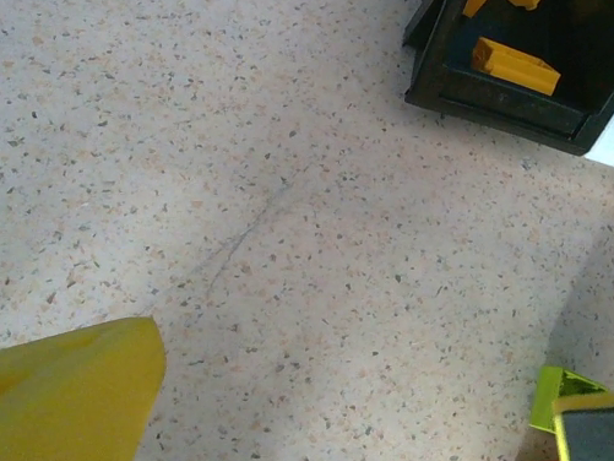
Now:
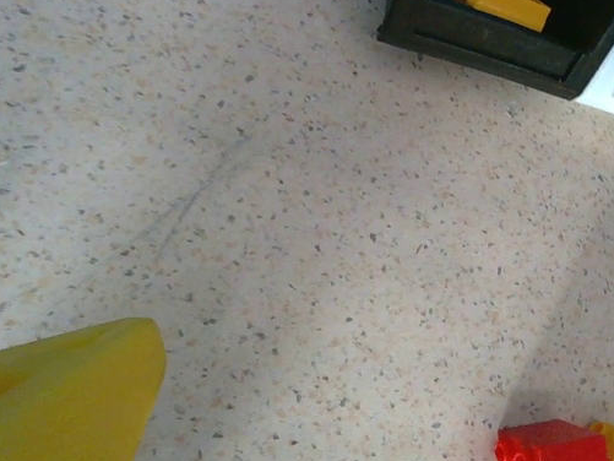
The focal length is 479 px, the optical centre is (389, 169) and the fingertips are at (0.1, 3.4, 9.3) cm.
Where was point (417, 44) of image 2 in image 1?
[439, 105]
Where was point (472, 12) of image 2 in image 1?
[489, 78]
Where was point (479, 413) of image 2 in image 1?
[495, 449]
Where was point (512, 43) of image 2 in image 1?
[525, 105]
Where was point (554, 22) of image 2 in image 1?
[563, 86]
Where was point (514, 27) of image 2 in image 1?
[526, 91]
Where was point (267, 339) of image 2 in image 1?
[302, 368]
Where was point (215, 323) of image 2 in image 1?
[256, 351]
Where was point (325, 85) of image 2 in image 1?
[358, 140]
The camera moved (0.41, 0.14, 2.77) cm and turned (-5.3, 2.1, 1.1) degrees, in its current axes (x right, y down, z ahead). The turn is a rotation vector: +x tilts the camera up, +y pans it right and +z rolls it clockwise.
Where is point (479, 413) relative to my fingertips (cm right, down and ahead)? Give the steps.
In image 1: (495, 449)
Lens distortion: small
With the camera's turn undone = (495, 449) rotated by (5.3, -2.1, -1.1) degrees = (477, 389)
Disparity in y = 389 − 413 = -24 px
Pixels from centre = 389 − 169 = 220 px
Depth = (focal length × move down − pixels from centre × move ahead) ÷ disparity = (479 × 0.14 − 220 × 2.77) ÷ (-24) = (67.06 − 609.4) ÷ (-24) = -542.34 ÷ (-24) = 22.6 cm
Right of the camera = (x − centre x) × depth ÷ focal length = (479 − 389) × 22.6 ÷ 479 = 4.2 cm
Down from the camera = (y − centre y) × depth ÷ focal length = (413 − 169) × 22.6 ÷ 479 = 11.5 cm
Offset = (right, down, depth) − fingertips = (4.2, 11.5, 22.6) − (0.1, 3.4, 9.3) = (4.1, 8.1, 13.3) cm
Is that point where the fingertips would close? no
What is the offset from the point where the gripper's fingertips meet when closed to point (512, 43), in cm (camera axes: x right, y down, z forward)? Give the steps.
In image 1: (525, 105)
Lens distortion: small
With the camera's turn undone = (525, 105) rotated by (5.3, -2.1, -1.1) degrees = (507, 58)
Disparity in y = 58 − 43 = 15 px
Pixels from centre = 58 − 169 = -111 px
Depth = (focal length × move down − pixels from centre × move ahead) ÷ disparity = (479 × 0.14 − (-111) × 2.77) ÷ 15 = (67.06 − (-307.47)) ÷ 15 = 374.53 ÷ 15 = 25.0 cm
Right of the camera = (x − centre x) × depth ÷ focal length = (512 − 389) × 25.0 ÷ 479 = 6.4 cm
Down from the camera = (y − centre y) × depth ÷ focal length = (43 − 169) × 25.0 ÷ 479 = -6.6 cm
Offset = (right, down, depth) − fingertips = (6.4, -6.6, 25.0) − (0.1, 3.4, 9.3) = (6.3, -10.0, 15.7) cm
Is that point where the fingertips would close? no
